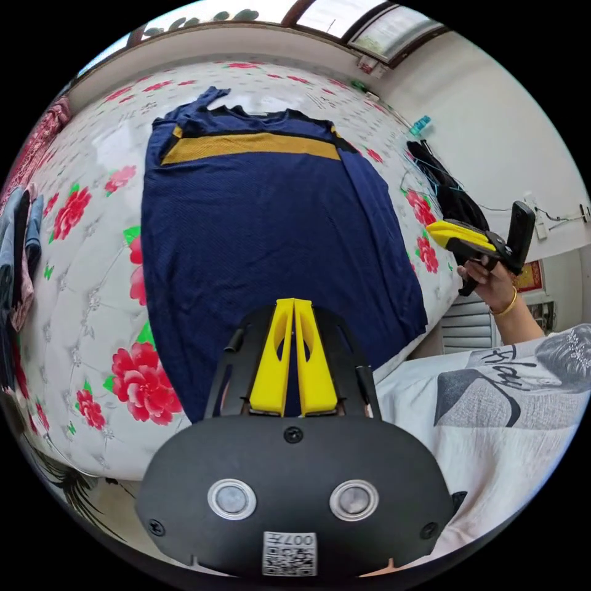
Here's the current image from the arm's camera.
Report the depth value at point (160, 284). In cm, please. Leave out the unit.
21.0
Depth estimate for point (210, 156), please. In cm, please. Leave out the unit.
26.0
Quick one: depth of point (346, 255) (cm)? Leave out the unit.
32.9
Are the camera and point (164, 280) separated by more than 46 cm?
No.
